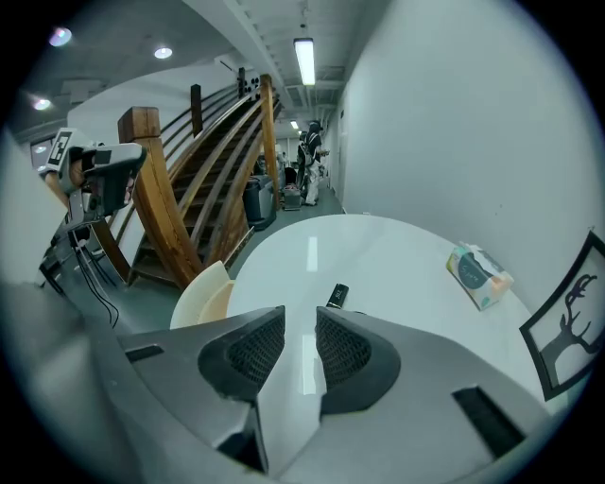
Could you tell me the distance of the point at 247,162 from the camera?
156.0 centimetres

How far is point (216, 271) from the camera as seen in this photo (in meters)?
0.364

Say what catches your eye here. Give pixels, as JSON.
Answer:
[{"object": "black tube", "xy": [337, 295]}]

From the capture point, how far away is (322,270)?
25.8 centimetres

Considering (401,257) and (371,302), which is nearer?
(371,302)

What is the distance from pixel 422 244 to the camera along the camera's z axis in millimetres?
305

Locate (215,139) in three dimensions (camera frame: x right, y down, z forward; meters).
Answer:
(-1.581, -1.830, 2.039)

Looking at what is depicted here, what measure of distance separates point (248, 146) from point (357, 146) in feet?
4.830

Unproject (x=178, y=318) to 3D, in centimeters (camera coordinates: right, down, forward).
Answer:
(-28.2, 17.7, 23.9)

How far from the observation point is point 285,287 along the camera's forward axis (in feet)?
0.744

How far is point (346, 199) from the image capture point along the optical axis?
215.5 cm

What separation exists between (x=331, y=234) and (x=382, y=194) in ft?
2.765

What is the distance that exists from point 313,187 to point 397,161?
1964mm

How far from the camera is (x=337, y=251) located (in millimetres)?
304

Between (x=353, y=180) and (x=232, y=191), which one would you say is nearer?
(x=232, y=191)

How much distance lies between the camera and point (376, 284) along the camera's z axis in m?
0.226

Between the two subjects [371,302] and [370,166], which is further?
[370,166]

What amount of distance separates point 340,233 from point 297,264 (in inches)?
6.26
